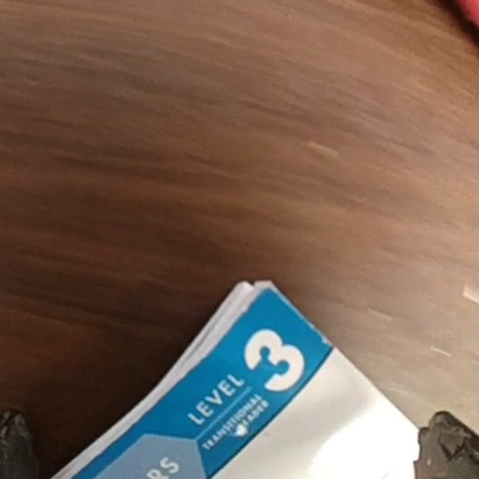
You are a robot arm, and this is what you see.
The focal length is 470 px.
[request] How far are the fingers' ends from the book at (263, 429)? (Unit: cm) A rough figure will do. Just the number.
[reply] 1
